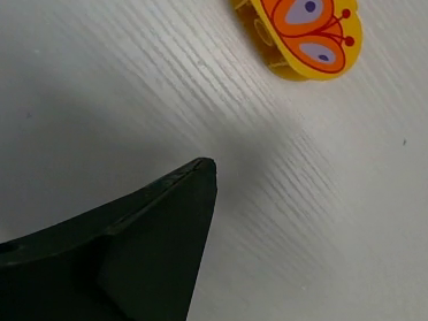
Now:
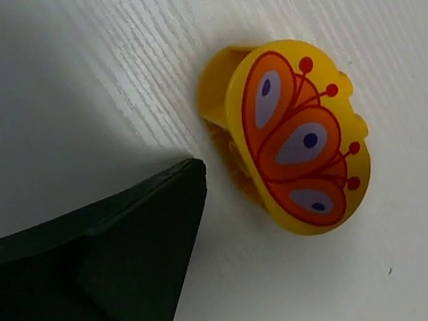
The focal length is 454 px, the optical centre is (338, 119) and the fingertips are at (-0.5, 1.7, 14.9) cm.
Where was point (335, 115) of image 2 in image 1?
out of view
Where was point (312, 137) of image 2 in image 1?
[311, 4]
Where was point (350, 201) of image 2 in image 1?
[348, 55]
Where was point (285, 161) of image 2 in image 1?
[293, 21]
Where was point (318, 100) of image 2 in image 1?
out of view
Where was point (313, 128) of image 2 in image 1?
out of view
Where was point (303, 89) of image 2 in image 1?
out of view
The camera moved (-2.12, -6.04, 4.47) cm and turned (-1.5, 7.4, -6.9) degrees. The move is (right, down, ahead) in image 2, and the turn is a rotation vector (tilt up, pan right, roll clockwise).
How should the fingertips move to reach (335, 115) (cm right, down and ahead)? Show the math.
In image 1: out of view, so can't triangulate
Estimated depth ≈ 13.7 cm
Right of the camera = (x - centre x) · depth / focal length = (335 - 338) · 13.7 / 454 = -0.1 cm
Down from the camera = (y - centre y) · depth / focal length = (115 - 119) · 13.7 / 454 = -0.1 cm
From the fingertips = (right, down, depth) - fingertips = (-0.1, -0.1, 13.7) - (-0.5, 1.7, 14.9) = (0.4, -1.8, -1.2) cm
Would the fingertips close on that exact spot? no
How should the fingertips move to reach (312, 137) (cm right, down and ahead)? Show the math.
In image 1: (311, 4)
Lens distortion: small
With the camera's turn undone = (311, 4) rotated by (1.5, -7.4, 6.9) degrees = (266, -17)
Parallax in y = -17 - 137 = -154 px
Pixels from centre = -17 - 119 = -136 px
Depth = (focal length · move down - pixels from centre · move ahead) / parallax = (454 · (-6.04) - (-136) · 4.47) / (-154) = (-2742.16 - (-607.92)) / (-154) = -2134.24 / (-154) = 13.9 cm
Right of the camera = (x - centre x) · depth / focal length = (312 - 338) · 13.9 / 454 = -0.8 cm
Down from the camera = (y - centre y) · depth / focal length = (137 - 119) · 13.9 / 454 = 0.6 cm
From the fingertips = (right, down, depth) - fingertips = (-0.8, 0.6, 13.9) - (-0.5, 1.7, 14.9) = (-0.3, -1.1, -1.0) cm
Would the fingertips close on that exact spot? maybe
